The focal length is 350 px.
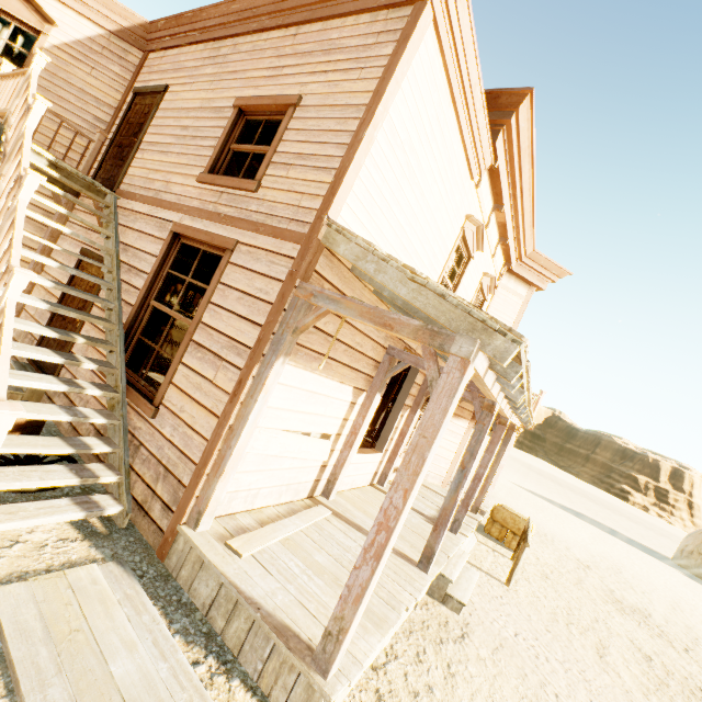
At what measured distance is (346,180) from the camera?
12.3 feet

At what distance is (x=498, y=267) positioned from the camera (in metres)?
9.90

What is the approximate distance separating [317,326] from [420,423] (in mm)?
1974

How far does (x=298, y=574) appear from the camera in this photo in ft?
12.0

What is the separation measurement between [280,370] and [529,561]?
9.06 meters

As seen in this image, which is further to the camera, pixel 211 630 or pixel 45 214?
pixel 45 214

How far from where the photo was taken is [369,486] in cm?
756

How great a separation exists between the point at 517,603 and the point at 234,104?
9394 mm

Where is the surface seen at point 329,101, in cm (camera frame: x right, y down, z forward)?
(-25, -297, 418)

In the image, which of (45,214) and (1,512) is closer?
(1,512)

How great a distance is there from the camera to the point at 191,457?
12.5ft

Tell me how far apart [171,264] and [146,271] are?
0.43 meters

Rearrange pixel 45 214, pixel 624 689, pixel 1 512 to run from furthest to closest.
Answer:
pixel 45 214, pixel 624 689, pixel 1 512

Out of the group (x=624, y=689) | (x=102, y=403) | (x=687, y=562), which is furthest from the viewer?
(x=687, y=562)

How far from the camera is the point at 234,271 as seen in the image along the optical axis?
4.22 meters

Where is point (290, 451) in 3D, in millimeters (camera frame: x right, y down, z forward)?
(-810, 1336, 4672)

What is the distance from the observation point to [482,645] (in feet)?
15.3

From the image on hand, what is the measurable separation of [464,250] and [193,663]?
296 inches

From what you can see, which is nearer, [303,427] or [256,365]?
[256,365]

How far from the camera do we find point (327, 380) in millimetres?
4867

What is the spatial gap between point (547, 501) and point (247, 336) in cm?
2468

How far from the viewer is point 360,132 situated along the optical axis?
3.80 m

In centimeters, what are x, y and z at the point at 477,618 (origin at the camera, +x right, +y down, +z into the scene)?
(190, 400, 525)
